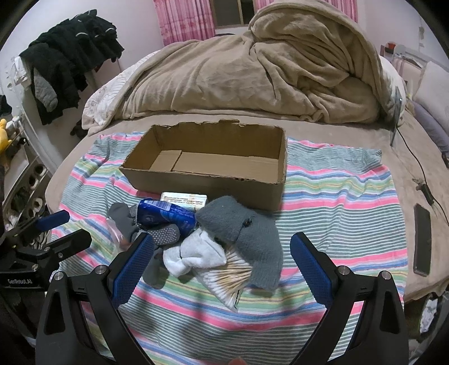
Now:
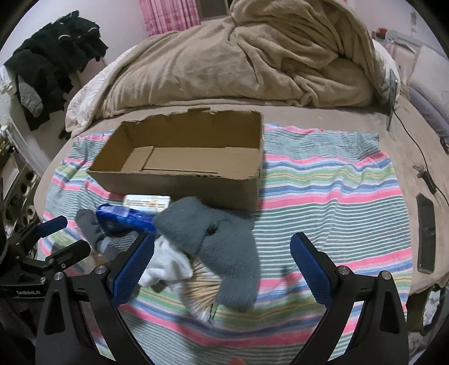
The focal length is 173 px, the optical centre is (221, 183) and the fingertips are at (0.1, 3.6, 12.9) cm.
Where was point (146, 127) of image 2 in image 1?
[176, 132]
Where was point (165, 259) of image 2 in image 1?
[204, 247]
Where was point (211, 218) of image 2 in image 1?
[246, 214]
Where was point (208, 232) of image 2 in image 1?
[244, 225]
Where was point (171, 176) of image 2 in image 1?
[211, 178]
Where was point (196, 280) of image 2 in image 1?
[227, 268]
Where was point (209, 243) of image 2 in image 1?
[245, 233]
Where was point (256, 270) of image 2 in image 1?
[280, 260]
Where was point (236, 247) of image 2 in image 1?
[265, 238]
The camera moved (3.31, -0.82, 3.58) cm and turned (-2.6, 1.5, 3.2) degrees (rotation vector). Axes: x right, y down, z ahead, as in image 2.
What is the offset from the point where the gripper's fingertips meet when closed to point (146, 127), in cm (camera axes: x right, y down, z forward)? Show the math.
In image 1: (176, 132)
Lens distortion: too large to triangulate
Estimated depth ≈ 27.8 cm
Right of the camera ≈ -13.6 cm
Down from the camera ≈ -10.2 cm
From the fingertips = (right, down, depth) - fingertips = (-13.6, -10.2, 27.8) - (0.1, 3.6, 12.9) = (-13.7, -13.8, 14.9) cm
Is that point where the fingertips would close? no
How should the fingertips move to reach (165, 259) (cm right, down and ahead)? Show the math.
In image 1: (204, 247)
Lens distortion: too large to triangulate
Estimated depth ≈ 14.9 cm
Right of the camera ≈ -5.4 cm
Down from the camera ≈ 7.2 cm
From the fingertips = (right, down, depth) - fingertips = (-5.4, 7.2, 14.9) - (0.1, 3.6, 12.9) = (-5.5, 3.6, 2.0) cm
Is that point where the fingertips would close? no
